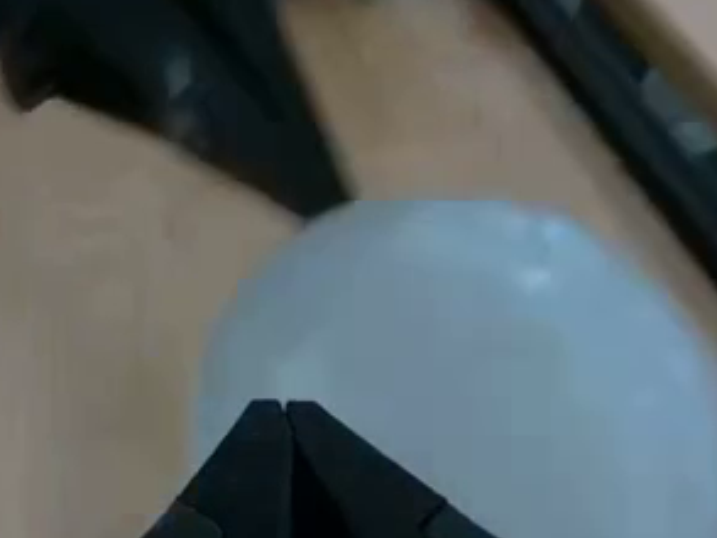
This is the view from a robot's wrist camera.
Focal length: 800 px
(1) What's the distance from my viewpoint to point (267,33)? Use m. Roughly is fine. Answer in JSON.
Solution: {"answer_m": 0.17}
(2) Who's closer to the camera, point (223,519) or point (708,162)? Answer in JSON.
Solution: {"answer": "point (223,519)"}
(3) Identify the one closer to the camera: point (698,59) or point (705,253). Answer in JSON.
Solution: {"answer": "point (705,253)"}
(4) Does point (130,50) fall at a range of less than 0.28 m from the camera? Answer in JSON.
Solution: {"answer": true}
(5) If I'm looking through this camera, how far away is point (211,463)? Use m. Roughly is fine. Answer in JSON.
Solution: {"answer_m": 0.08}
